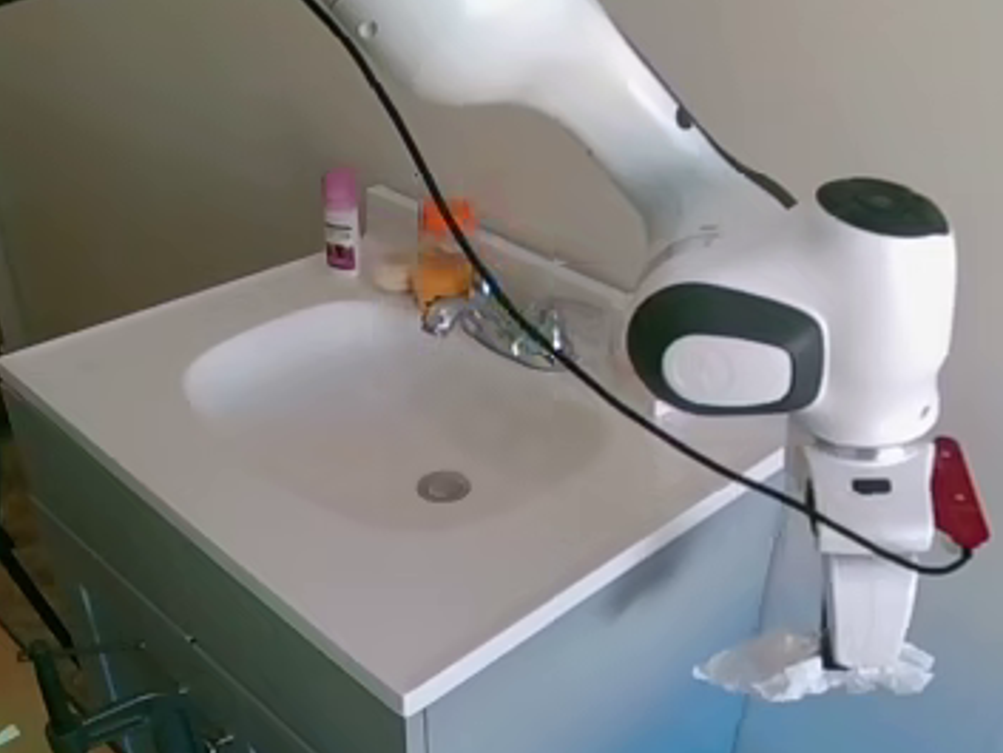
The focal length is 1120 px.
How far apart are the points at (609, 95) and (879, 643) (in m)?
0.347
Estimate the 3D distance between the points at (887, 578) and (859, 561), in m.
0.018
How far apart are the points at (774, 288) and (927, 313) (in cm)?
8.0
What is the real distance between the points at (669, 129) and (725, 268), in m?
0.117
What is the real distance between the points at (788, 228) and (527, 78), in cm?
15.5
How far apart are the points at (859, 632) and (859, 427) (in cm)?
11.6
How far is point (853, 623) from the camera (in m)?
0.631
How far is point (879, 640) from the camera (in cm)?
63.5
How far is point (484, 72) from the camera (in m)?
0.536
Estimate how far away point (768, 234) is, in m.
0.586
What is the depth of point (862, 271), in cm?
56.7
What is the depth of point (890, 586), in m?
0.618
